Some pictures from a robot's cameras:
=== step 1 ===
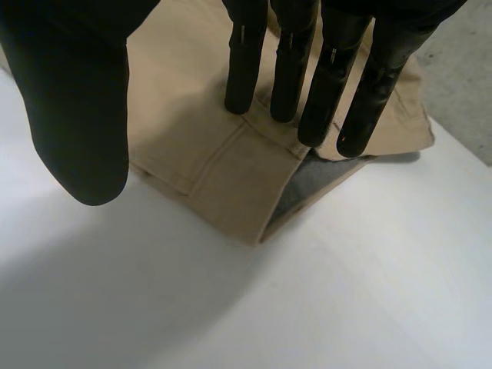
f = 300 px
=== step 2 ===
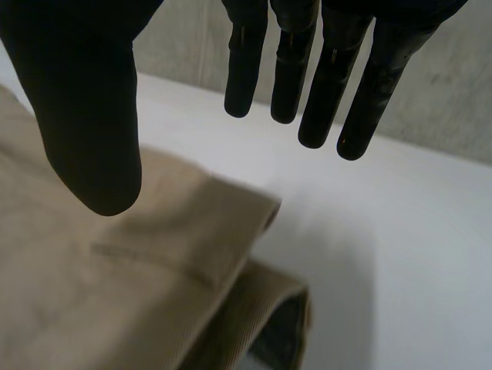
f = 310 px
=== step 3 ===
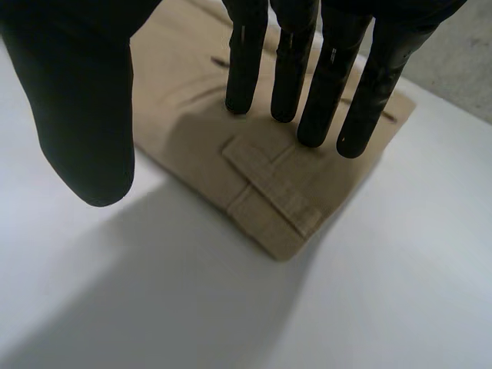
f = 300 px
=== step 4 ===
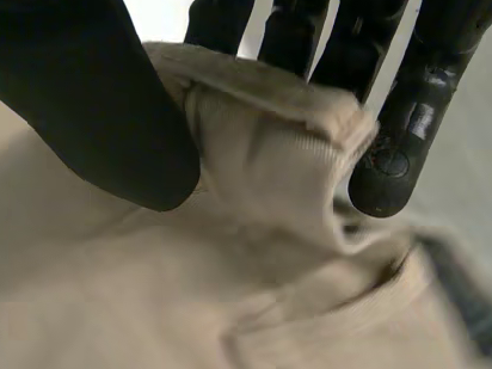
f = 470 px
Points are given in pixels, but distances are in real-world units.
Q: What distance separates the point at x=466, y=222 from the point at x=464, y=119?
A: roughly 13.5 centimeters
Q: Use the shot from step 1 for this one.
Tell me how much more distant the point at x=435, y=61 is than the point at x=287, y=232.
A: roughly 38.3 centimeters
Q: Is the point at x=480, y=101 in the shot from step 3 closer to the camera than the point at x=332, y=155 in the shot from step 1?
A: no
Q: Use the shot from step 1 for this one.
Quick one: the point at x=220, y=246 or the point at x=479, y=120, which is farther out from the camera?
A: the point at x=479, y=120
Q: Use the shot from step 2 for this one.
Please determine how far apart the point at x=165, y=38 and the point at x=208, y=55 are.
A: roughly 10.2 centimeters
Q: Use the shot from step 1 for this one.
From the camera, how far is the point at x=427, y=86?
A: roughly 58.3 centimeters
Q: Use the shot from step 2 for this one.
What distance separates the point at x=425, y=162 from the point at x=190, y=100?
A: roughly 39.9 centimeters
